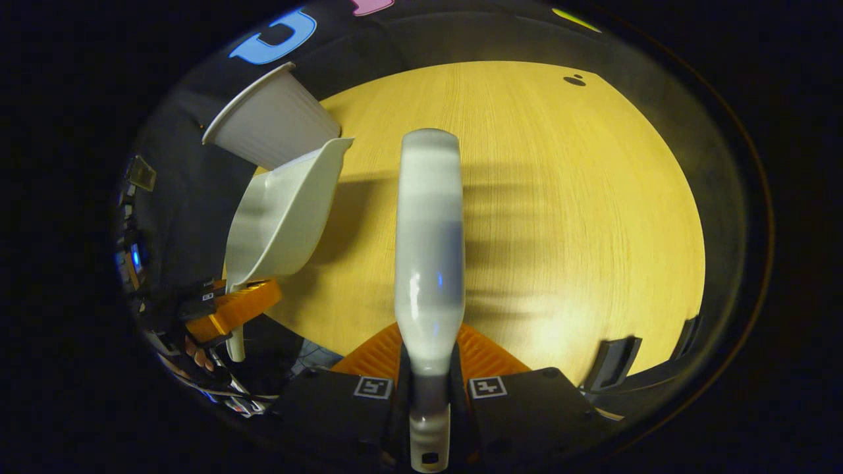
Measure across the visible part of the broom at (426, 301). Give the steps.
Actual size ~ 3.4 cm
Opposite edges: (394, 301), (463, 301)
Size in pixels = 463 - 394 = 69 px
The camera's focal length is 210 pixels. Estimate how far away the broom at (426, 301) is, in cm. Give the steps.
Depth = focal length * actual size / size in pixels = 210 * 3.4 / 69 = 10.3 cm
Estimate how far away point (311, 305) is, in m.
0.271
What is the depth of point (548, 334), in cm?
16.9
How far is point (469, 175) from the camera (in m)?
0.248
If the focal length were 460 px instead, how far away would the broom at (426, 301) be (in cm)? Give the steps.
Depth = focal length * actual size / size in pixels = 460 * 3.4 / 69 = 22.7 cm
